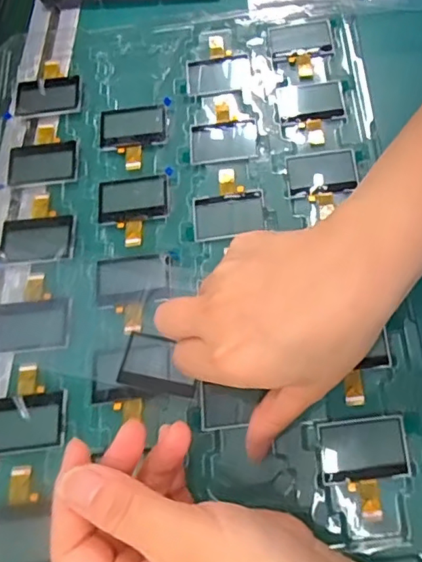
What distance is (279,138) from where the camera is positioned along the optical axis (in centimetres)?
34.2

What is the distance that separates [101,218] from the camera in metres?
0.35

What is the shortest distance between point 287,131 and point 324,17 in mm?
100

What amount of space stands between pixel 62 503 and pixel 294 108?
26.3cm

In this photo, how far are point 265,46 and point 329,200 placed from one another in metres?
0.13

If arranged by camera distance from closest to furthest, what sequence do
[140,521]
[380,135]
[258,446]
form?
[140,521], [258,446], [380,135]

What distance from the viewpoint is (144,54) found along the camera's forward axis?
39.0 cm

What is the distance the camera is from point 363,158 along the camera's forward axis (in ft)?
1.07

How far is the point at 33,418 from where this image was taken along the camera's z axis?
0.33 meters

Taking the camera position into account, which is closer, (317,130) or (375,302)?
(375,302)

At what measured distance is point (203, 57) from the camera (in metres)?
0.37

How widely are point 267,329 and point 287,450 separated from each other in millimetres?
90

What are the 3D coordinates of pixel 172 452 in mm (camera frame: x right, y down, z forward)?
(-14, 75, 254)

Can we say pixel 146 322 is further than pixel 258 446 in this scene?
Yes

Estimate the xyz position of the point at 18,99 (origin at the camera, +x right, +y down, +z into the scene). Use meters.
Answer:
(-0.136, -0.135, 0.394)

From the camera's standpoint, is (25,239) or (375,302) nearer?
(375,302)

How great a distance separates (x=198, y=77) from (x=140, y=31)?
68 millimetres

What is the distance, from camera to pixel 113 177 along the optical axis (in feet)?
1.19

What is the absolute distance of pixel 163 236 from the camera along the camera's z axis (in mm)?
344

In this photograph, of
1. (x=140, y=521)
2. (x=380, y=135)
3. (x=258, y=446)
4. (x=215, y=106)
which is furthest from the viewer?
(x=215, y=106)

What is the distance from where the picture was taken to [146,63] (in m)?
0.39

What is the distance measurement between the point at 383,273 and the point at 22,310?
226 millimetres

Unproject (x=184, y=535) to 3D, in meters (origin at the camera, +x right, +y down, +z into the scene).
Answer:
(-0.007, 0.095, 0.219)
